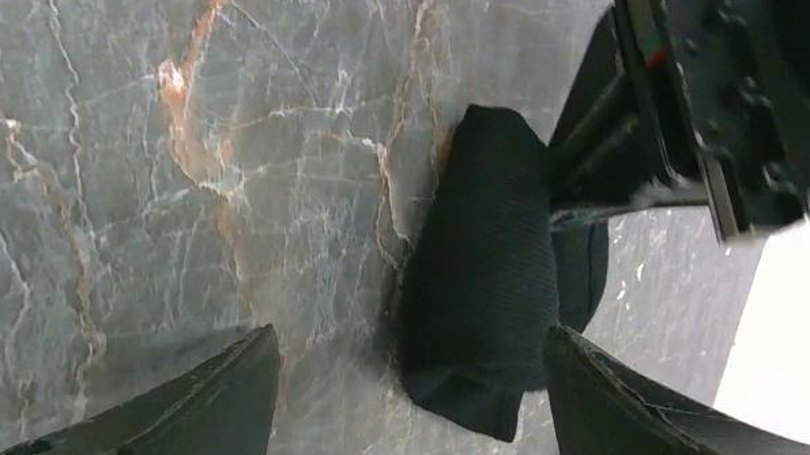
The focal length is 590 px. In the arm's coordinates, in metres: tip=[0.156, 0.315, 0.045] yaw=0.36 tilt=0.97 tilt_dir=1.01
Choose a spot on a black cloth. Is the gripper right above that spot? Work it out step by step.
Black cloth: pixel (482, 290)
Going straight down, the gripper lands at: (318, 299)
Gap right in the image ~ 0.033 m
Gap up in the image ~ 0.003 m
Image right, in the arm's axes = (cos(yaw), sin(yaw)) = (cos(0.36), sin(0.36)) = (0.936, 0.352)
Image up, in the arm's axes = (-sin(yaw), cos(yaw)) = (-0.352, 0.936)
Move = gap right * image right + gap up * image up = 0.033 * (0.936, 0.352) + 0.003 * (-0.352, 0.936) = (0.030, 0.014) m
Goal = tip + move = (0.156, 0.315) + (0.030, 0.014) = (0.186, 0.329) m
Length of the move = sqrt(0.030**2 + 0.014**2) = 0.033 m
Lined up (within 0.02 m)? 0.033 >= 0.02, so no
